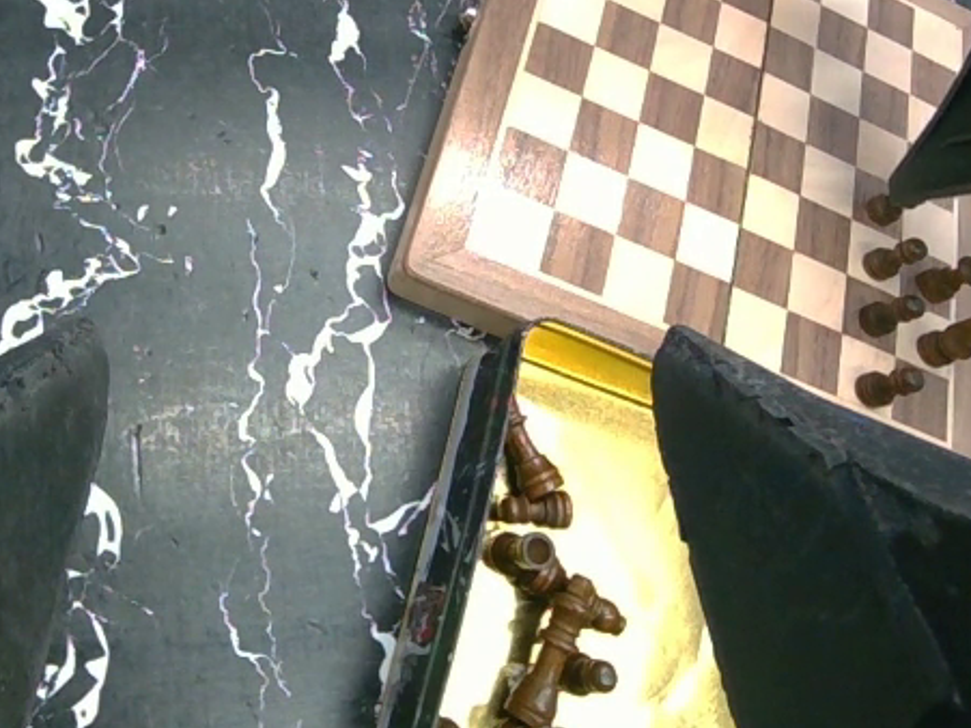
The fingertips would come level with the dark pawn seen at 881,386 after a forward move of 12.6cm.
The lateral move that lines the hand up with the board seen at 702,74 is 15.3cm right.
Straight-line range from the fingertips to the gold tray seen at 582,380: 26.0cm.
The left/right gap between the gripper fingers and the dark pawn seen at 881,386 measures 21.7cm right.
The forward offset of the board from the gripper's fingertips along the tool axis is 26.7cm.
